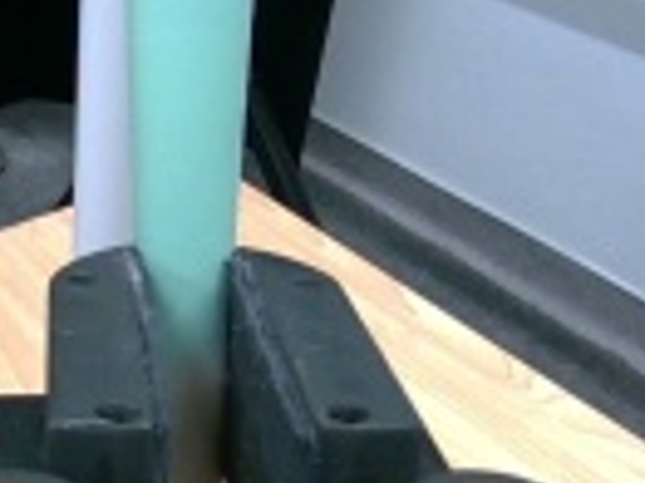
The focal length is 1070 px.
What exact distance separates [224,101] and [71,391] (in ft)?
0.094

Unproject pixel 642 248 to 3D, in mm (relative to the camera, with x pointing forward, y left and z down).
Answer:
(1698, -454, 12)

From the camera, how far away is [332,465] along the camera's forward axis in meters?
0.076

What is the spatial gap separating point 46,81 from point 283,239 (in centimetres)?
126.8

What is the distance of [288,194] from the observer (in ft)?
5.117

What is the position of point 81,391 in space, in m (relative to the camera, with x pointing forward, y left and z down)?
(0.077, 0.018, 0.011)

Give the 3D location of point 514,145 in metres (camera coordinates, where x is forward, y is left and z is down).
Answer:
(1.783, -0.288, -0.149)

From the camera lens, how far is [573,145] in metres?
1.718

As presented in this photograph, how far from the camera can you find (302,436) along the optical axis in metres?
0.077

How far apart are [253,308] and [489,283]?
176.2 centimetres

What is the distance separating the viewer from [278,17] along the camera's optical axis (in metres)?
1.807

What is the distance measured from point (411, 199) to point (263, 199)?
119.4cm

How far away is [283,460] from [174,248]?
24 mm

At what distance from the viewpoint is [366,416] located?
78 mm

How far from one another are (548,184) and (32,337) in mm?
1274

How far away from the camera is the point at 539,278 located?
1823 mm

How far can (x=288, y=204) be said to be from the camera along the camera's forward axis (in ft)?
5.122

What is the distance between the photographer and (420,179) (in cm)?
192.9
